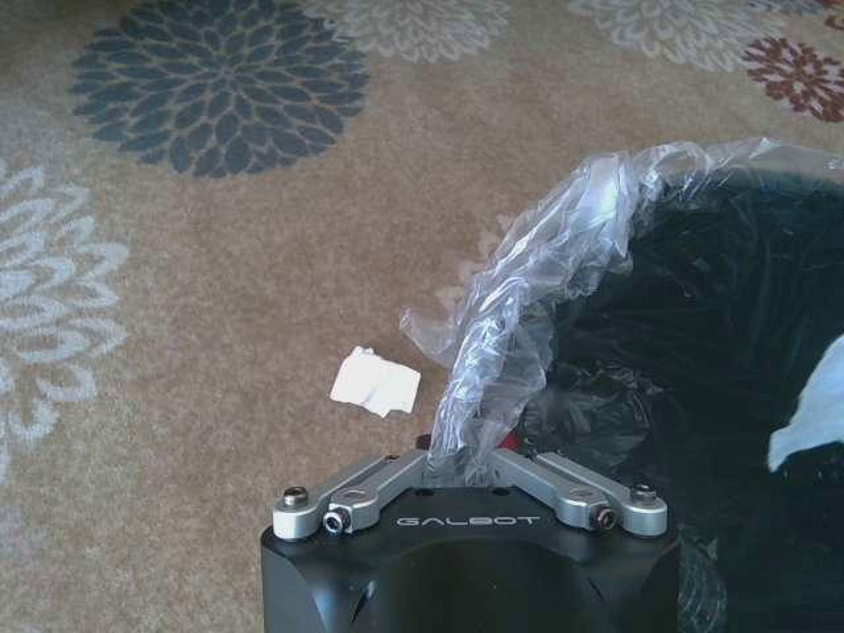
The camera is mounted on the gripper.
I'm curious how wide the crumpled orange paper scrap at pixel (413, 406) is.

not in view

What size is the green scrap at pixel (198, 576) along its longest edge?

not in view

Is a white scrap visible? Return a boolean.

true

